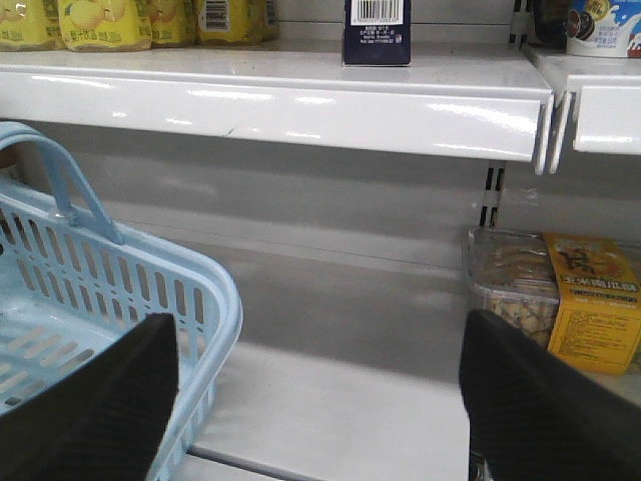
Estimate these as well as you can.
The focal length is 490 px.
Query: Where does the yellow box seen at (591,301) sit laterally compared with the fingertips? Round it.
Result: right: 25 centimetres
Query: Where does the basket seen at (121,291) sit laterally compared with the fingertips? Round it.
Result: left: 17 centimetres
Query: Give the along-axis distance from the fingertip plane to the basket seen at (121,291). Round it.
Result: 28 centimetres
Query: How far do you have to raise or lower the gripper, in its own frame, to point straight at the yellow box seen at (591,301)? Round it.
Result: down: 16 centimetres
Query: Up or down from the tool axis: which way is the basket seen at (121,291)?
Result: down
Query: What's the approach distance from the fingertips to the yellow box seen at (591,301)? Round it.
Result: 30 centimetres
